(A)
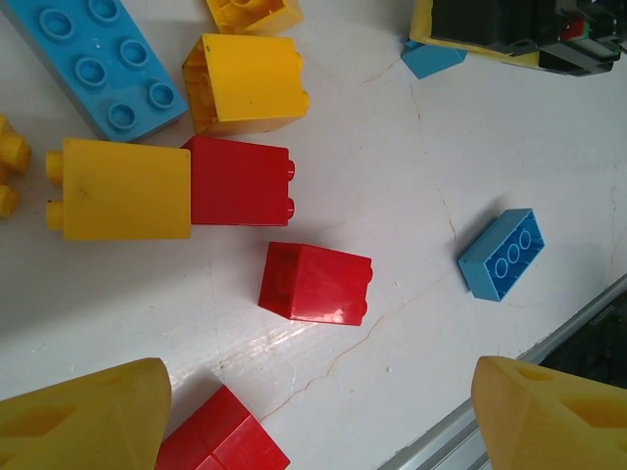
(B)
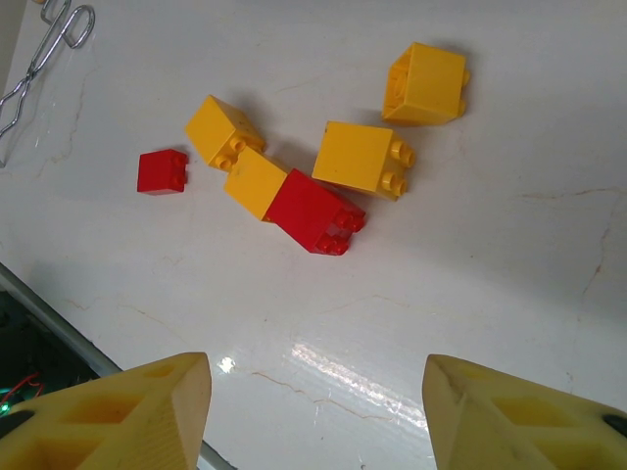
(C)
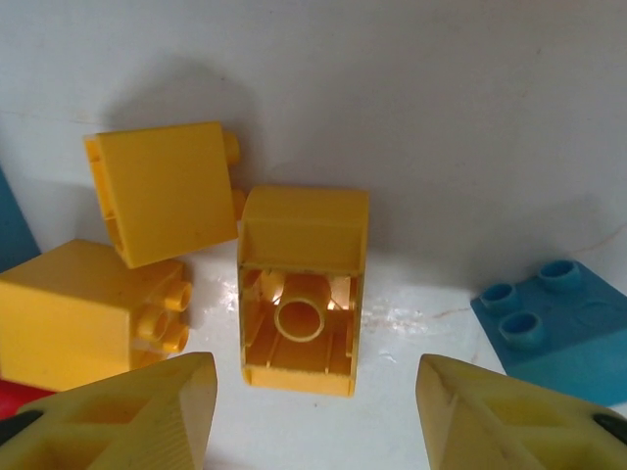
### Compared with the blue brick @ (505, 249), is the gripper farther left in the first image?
yes

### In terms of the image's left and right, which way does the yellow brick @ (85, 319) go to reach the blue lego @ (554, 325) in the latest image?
right

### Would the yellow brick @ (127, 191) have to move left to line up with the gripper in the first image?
no

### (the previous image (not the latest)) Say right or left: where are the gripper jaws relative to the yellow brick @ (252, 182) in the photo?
right

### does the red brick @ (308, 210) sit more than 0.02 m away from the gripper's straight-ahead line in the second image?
no

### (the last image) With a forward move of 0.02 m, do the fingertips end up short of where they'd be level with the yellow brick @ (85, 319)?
no

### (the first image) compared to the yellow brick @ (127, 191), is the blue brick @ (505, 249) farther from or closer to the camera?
farther

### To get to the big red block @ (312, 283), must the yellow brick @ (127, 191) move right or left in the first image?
right

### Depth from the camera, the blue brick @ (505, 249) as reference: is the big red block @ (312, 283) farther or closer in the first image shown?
closer

